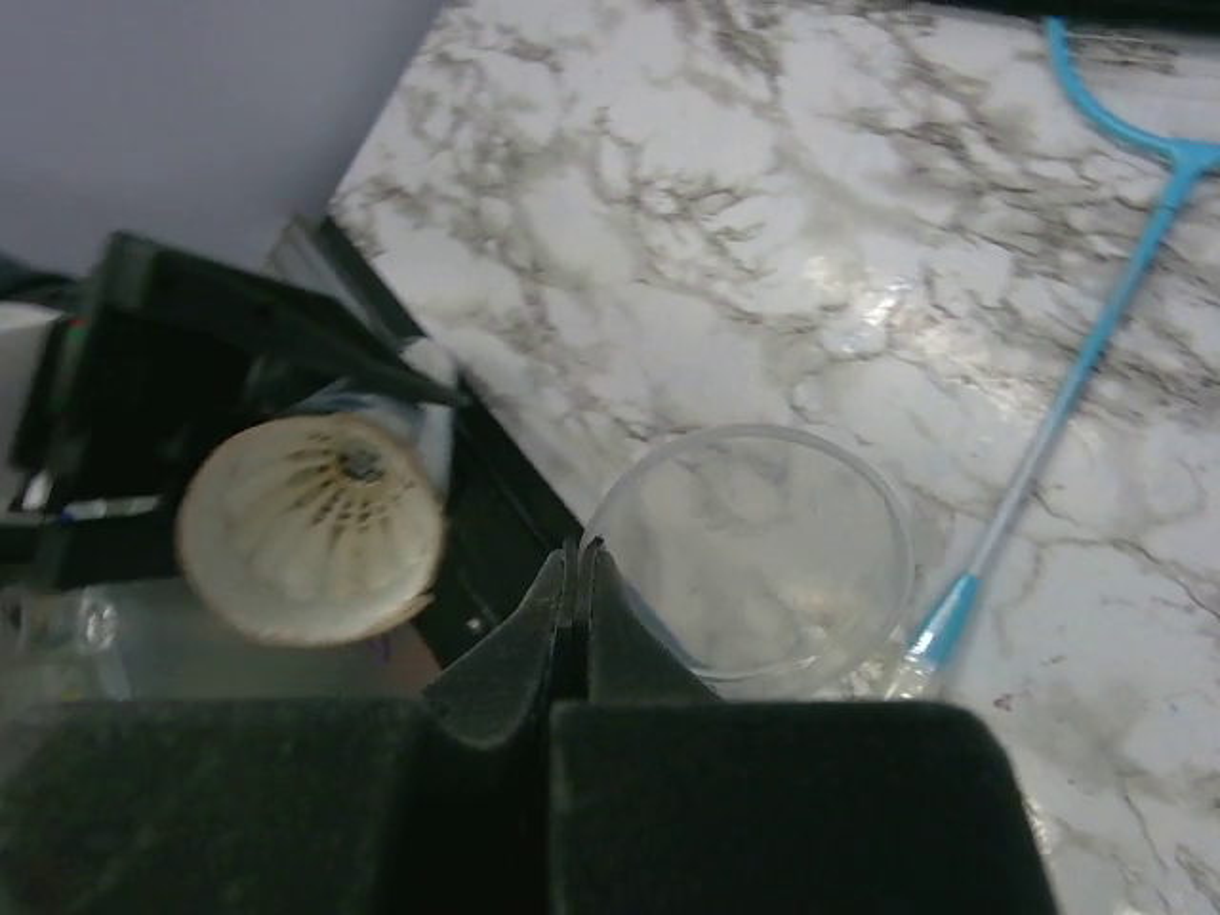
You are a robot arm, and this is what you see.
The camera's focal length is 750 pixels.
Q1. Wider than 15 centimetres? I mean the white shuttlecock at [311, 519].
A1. No

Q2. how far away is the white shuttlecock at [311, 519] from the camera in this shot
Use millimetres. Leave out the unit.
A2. 235

